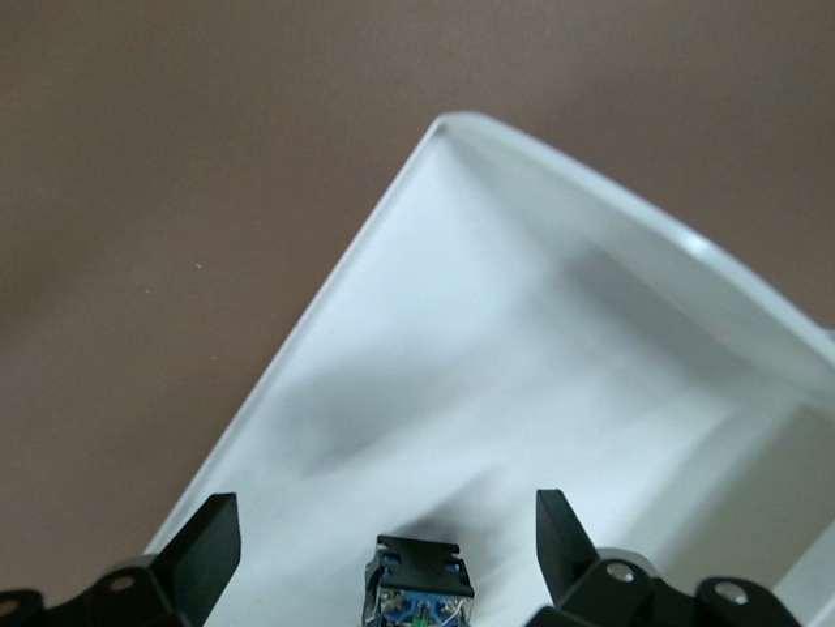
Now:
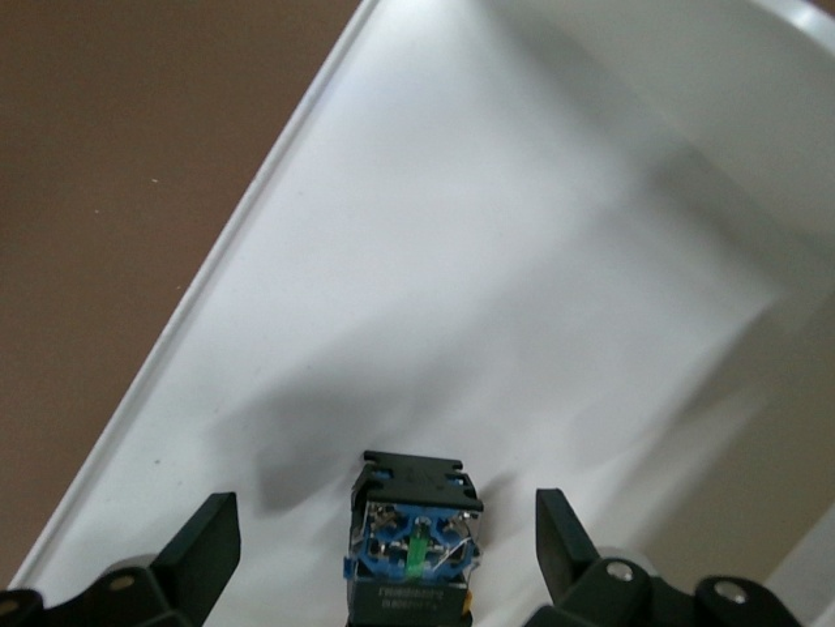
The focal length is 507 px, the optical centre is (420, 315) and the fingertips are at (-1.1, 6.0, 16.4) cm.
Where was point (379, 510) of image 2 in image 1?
[388, 594]
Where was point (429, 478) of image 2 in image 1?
[430, 565]
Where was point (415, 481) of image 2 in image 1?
[418, 568]
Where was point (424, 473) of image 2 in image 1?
[426, 560]
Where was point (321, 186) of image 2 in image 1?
[349, 324]
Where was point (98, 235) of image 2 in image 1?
[147, 312]
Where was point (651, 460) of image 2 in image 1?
[641, 528]
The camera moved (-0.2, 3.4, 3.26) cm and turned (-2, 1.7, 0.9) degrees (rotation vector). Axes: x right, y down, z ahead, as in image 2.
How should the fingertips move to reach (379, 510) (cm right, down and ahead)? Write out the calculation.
Match in image 1: (388, 594)
Lens distortion: small
Without the rotation = (388, 594) rotated by (2, -1.7, -0.9) degrees = (378, 573)
Disparity in y = 573 - 510 = 63 px
Pixels from centre = 573 - 315 = 258 px
Depth = (focal length × move down - pixels from centre × move ahead) / disparity = (507 × 3.4 - 258 × 3.26) / 63 = (1723.8 - 841.08) / 63 = 882.72 / 63 = 14.0 cm
Right of the camera = (x - centre x) × depth / focal length = (379 - 420) × 14.0 / 507 = -1.1 cm
Down from the camera = (y - centre y) × depth / focal length = (510 - 315) × 14.0 / 507 = 5.4 cm
From the fingertips = (right, down, depth) - fingertips = (-1.1, 5.4, 14.0) - (-1.1, 6.0, 16.4) = (0.0, -0.6, -2.4) cm
Between the fingers? yes
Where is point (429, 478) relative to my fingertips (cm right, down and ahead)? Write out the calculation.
Match in image 1: (430, 565)
Lens distortion: small
Without the rotation = (430, 565) rotated by (2, -1.7, -0.9) degrees = (419, 543)
Disparity in y = 543 - 478 = 65 px
Pixels from centre = 543 - 315 = 228 px
Depth = (focal length × move down - pixels from centre × move ahead) / disparity = (507 × 3.4 - 228 × 3.26) / 65 = (1723.8 - 743.28) / 65 = 980.52 / 65 = 15.1 cm
Right of the camera = (x - centre x) × depth / focal length = (429 - 420) × 15.1 / 507 = 0.3 cm
Down from the camera = (y - centre y) × depth / focal length = (478 - 315) × 15.1 / 507 = 4.9 cm
From the fingertips = (right, down, depth) - fingertips = (0.3, 4.9, 15.1) - (-1.1, 6.0, 16.4) = (1.4, -1.1, -1.3) cm
Between the fingers? maybe
